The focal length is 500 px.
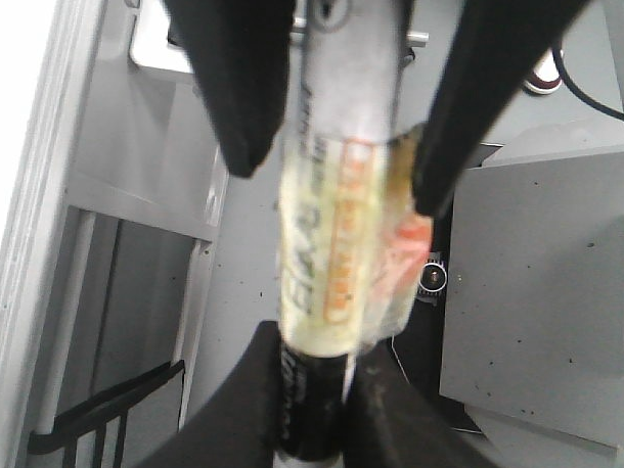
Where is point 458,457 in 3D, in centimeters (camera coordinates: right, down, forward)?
(1.9, 2.9, 6.7)

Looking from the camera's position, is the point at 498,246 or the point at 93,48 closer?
the point at 93,48

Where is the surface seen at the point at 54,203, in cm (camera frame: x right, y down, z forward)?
(-10.7, -1.3, 21.3)

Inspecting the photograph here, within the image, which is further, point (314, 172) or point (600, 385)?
point (600, 385)

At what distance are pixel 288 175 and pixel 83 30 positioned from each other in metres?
0.189

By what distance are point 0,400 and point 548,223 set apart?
571mm

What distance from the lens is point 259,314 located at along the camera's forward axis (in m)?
1.015

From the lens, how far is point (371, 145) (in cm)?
7.2

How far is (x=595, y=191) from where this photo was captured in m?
0.534

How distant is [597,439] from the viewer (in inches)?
19.57

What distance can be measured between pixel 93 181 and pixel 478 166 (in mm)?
747

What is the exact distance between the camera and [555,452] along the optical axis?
0.613 metres

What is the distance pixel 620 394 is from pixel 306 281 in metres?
0.506

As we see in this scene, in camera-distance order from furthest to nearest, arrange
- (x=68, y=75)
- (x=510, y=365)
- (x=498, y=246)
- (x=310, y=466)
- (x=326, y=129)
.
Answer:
(x=498, y=246), (x=510, y=365), (x=68, y=75), (x=310, y=466), (x=326, y=129)

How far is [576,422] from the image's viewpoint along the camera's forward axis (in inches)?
20.69

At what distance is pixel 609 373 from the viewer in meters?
0.489

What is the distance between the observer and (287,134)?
7.5 centimetres

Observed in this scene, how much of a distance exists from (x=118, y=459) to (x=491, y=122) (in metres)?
0.436

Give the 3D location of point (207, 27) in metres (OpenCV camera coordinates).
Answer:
(-0.012, -0.025, 0.059)

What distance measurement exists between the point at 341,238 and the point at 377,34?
0.029 m

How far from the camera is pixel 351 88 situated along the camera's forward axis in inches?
2.69

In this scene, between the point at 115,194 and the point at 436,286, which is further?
the point at 436,286

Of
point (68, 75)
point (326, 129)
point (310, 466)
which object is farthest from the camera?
point (68, 75)
